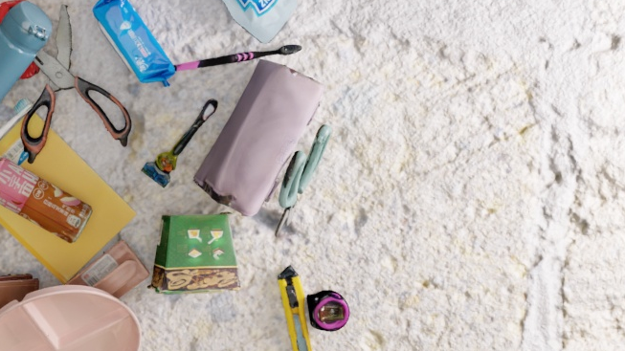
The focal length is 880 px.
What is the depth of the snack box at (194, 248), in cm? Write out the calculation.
Opposite edges: (154, 258), (236, 259)
Physical size parallel to the image plane ≈ 11.1 cm
Size in pixels = sqrt((236 - 154)^2 + (259 - 258)^2) = 82 px
Depth = focal length * physical size / size in pixels = 880 * 11.1 / 82 = 119.1 cm
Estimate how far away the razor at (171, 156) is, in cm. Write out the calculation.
Opposite edges: (211, 98), (155, 182)
Physical size parallel to the image plane ≈ 13.9 cm
Size in pixels = sqrt((211 - 155)^2 + (182 - 98)^2) = 101 px
Depth = focal length * physical size / size in pixels = 880 * 13.9 / 101 = 121.1 cm
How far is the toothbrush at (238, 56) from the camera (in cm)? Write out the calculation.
Opposite edges: (174, 67), (302, 47)
Physical size parallel to the image plane ≈ 17.8 cm
Size in pixels = sqrt((302 - 174)^2 + (67 - 47)^2) = 130 px
Depth = focal length * physical size / size in pixels = 880 * 17.8 / 130 = 120.5 cm
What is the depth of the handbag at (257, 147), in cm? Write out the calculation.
Opposite edges: (296, 71), (222, 204)
Physical size parallel to the image plane ≈ 20.2 cm
Size in pixels = sqrt((296 - 222)^2 + (204 - 71)^2) = 152 px
Depth = focal length * physical size / size in pixels = 880 * 20.2 / 152 = 116.9 cm
